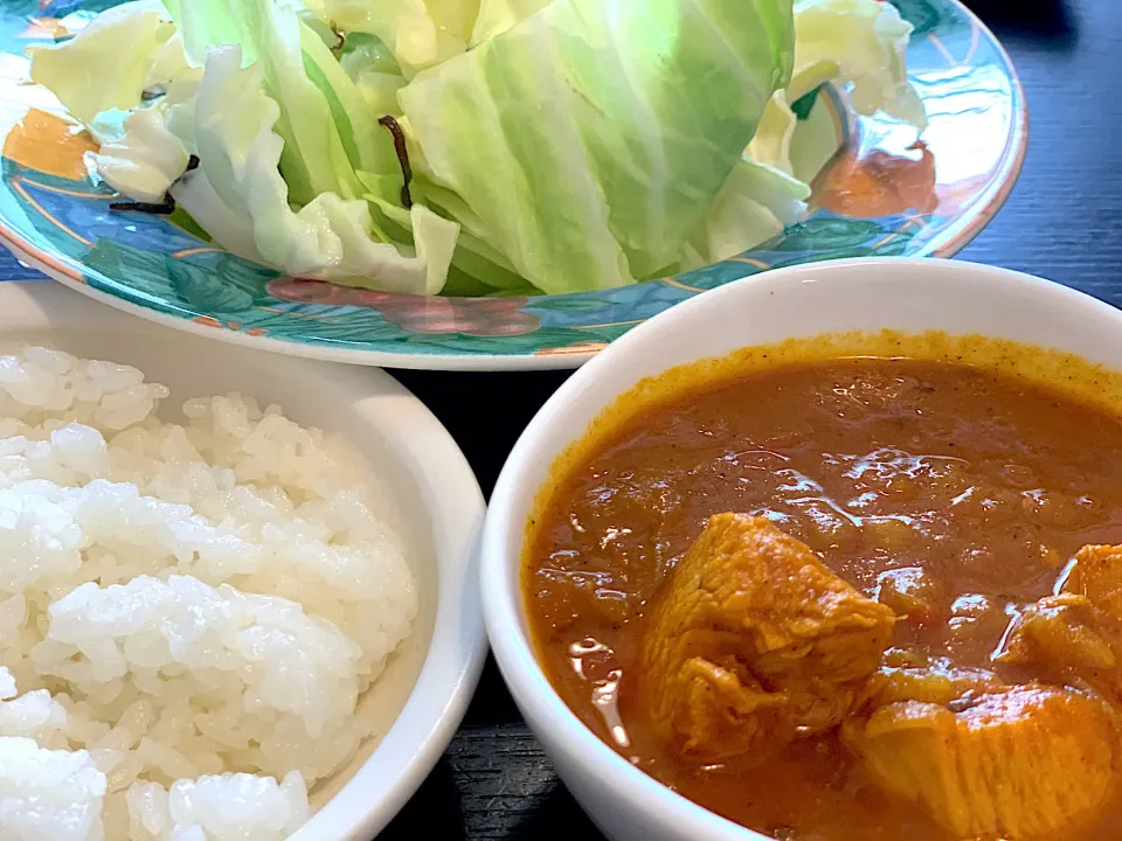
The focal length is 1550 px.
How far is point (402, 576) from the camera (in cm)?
30.2
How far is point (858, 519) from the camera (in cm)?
28.0
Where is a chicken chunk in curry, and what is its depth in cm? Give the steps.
Pixel: (757, 643)
Edges: (652, 720), (844, 582)
Span in pixels = √((844 − 652)² + (720 − 582)²) = 236 px
Actual span ≈ 3.8 cm
Distance from the camera = focal length × actual span / span in pixels = 1550 × 3.8 / 236 = 25.0 cm
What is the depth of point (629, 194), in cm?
37.1
